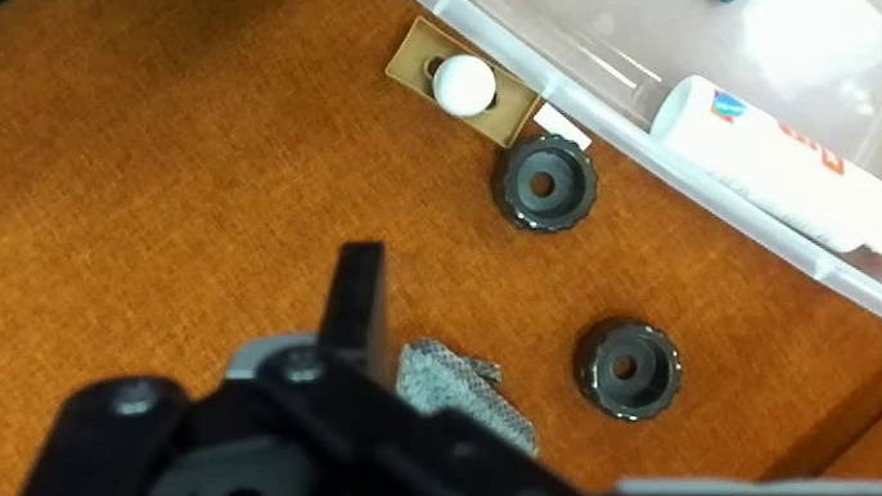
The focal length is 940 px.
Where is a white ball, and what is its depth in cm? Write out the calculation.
Pixel: (464, 79)
Edges: (432, 86), (495, 86)
Span in the image = 495 - 432 = 63 px
Actual span ≈ 3.6 cm
Distance from the camera = focal length × actual span / span in the image = 940 × 3.6 / 63 = 53.7 cm
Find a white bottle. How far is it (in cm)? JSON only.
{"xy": [727, 136], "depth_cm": 53.1}
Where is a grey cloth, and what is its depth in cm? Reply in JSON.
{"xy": [448, 380], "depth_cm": 50.5}
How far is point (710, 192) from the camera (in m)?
0.452
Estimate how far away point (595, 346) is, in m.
0.549
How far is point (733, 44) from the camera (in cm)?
59.2
